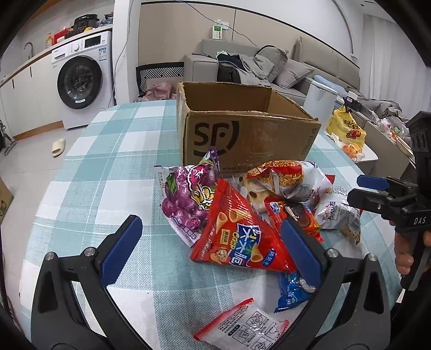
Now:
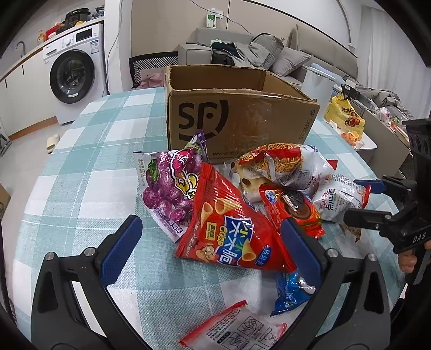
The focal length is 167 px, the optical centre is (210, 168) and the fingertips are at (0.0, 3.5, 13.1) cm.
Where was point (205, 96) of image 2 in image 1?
[219, 117]
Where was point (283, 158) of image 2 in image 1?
[286, 174]
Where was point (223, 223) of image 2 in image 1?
[236, 229]
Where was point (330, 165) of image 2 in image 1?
[328, 179]
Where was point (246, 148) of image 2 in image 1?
[253, 163]
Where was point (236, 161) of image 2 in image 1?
[244, 176]
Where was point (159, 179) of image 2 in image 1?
[177, 191]
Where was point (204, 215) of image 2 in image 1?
[219, 223]
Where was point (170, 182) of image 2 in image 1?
[187, 194]
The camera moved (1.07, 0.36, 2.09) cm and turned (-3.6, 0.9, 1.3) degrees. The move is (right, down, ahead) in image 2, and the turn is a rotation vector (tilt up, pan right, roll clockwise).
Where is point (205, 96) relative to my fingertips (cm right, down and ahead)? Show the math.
Match in image 1: (219, 117)
Lens distortion: too large to triangulate
Estimated depth ~ 15.2 cm
Right of the camera ~ -0.5 cm
Down from the camera ~ -7.0 cm
Offset = (right, down, depth) - fingertips = (-0.5, -7.0, 15.2) - (0.0, 3.5, 13.1) = (-0.5, -10.5, 2.1) cm
Is that point where the fingertips would close? no
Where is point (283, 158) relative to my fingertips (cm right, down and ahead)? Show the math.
Match in image 1: (286, 174)
Lens distortion: small
Corrected for the turn = (286, 174) rotated by (3.6, -0.9, -1.3) degrees = (283, 162)
Shift in y = 162 - 158 = 4 px, too small to triangulate
Estimated depth ~ 14.6 cm
Right of the camera ~ 6.9 cm
Down from the camera ~ -1.0 cm
Offset = (right, down, depth) - fingertips = (6.9, -1.0, 14.6) - (0.0, 3.5, 13.1) = (6.9, -4.5, 1.5) cm
Is that point where the fingertips would close? no
